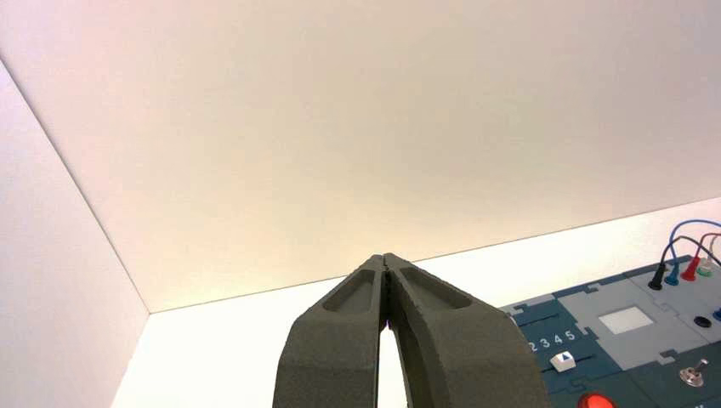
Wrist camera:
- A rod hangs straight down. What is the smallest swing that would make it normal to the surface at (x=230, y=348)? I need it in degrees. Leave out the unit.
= 0
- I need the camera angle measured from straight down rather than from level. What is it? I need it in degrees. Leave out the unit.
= 57
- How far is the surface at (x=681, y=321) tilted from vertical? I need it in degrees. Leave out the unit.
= 89
